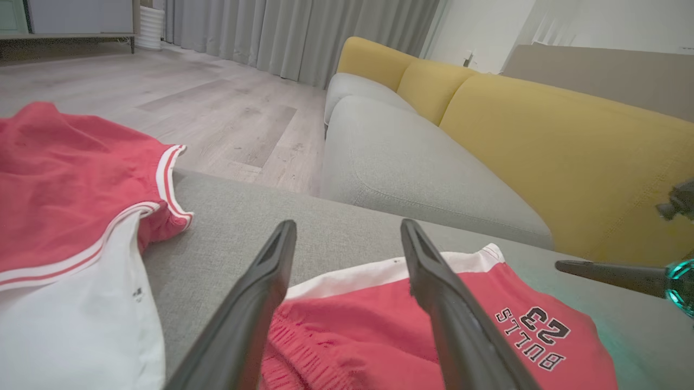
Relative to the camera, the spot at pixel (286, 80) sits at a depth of 3.2m.
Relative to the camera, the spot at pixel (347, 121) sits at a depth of 1.0m.
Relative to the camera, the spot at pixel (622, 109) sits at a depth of 0.7m.
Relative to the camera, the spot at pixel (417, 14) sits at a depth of 3.1m.
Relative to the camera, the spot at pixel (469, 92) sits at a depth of 1.3m.
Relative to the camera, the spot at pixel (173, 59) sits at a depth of 2.4m.
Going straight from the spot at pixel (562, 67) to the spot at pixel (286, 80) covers 2.8m.
